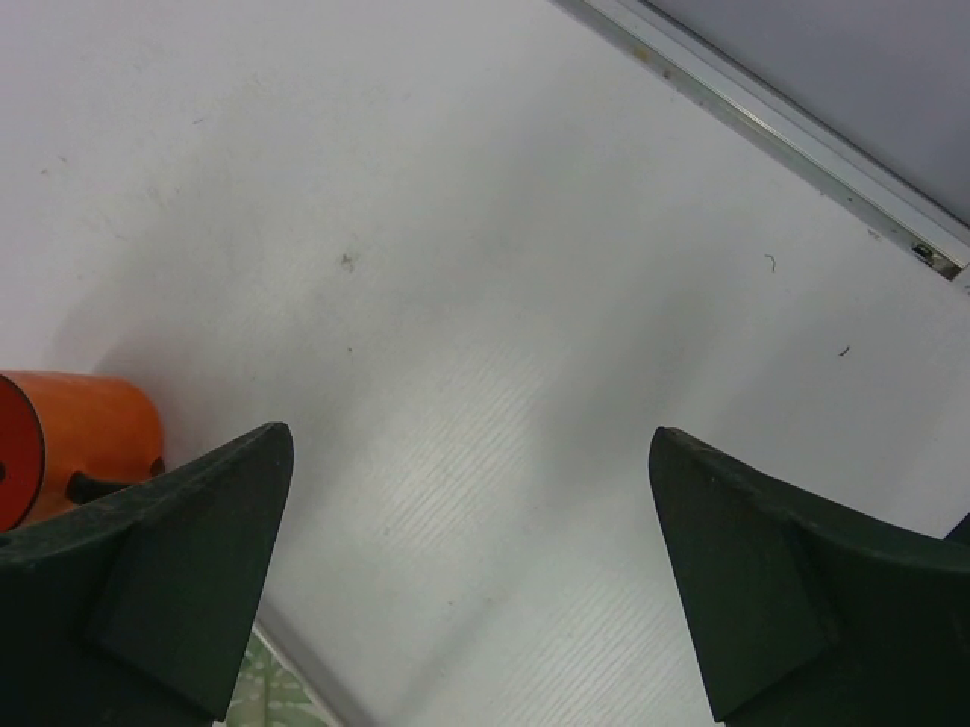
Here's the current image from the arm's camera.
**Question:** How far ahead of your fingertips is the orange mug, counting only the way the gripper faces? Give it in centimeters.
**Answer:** 8.2 cm

